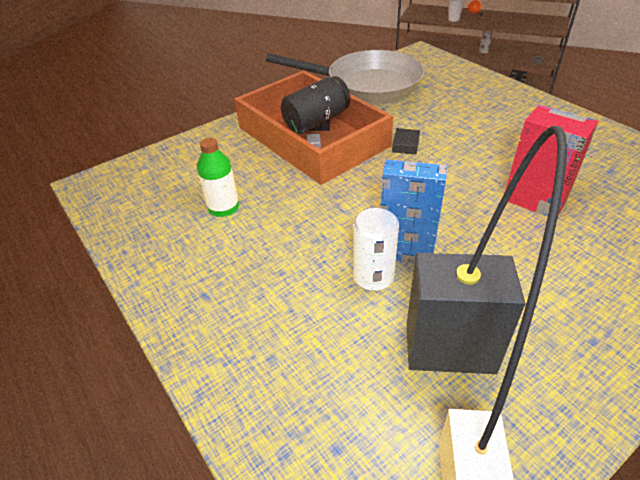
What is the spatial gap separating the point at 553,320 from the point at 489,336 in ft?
0.59

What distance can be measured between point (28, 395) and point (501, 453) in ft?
5.16

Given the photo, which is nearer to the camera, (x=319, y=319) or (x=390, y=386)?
(x=390, y=386)

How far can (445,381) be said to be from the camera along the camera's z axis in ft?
2.15

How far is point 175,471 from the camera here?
1.37 m

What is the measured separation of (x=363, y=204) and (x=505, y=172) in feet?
0.99

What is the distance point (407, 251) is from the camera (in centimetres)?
79.6

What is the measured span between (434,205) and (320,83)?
16.64 inches

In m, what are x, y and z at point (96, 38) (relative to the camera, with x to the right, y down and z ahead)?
(-1.702, -1.535, 3.703)

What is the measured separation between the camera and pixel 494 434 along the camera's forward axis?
50.7cm

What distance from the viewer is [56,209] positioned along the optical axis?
2236 mm

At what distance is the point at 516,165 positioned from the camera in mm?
855

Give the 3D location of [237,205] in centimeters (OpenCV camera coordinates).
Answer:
(-15.7, -6.6, 92.8)

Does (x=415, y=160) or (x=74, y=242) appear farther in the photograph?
(x=74, y=242)

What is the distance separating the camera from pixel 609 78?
9.486ft

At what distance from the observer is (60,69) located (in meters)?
3.33

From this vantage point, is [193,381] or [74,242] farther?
[74,242]
